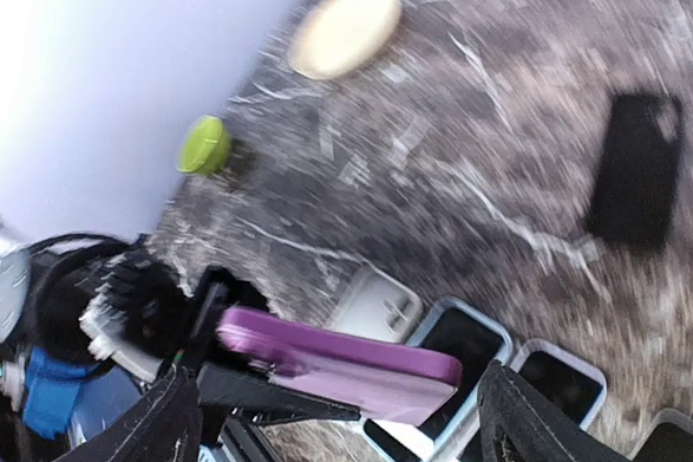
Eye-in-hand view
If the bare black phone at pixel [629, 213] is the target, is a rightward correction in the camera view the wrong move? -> no
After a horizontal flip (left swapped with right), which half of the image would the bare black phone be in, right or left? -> left
